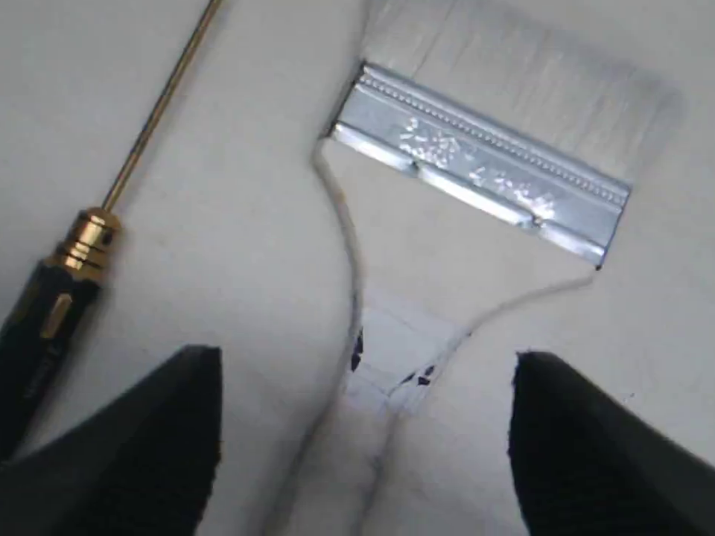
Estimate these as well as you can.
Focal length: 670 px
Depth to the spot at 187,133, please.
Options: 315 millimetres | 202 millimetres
202 millimetres
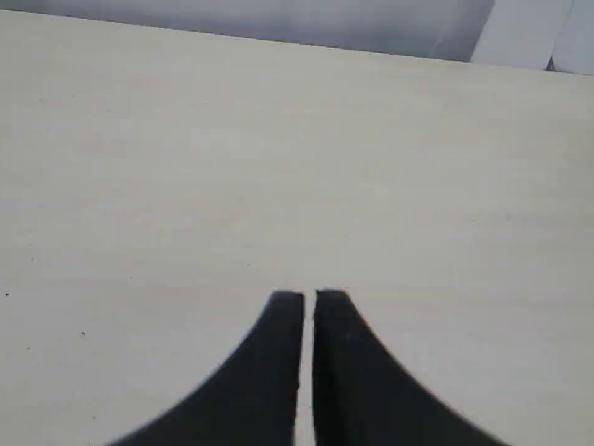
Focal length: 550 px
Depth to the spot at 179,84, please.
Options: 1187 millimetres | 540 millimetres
540 millimetres
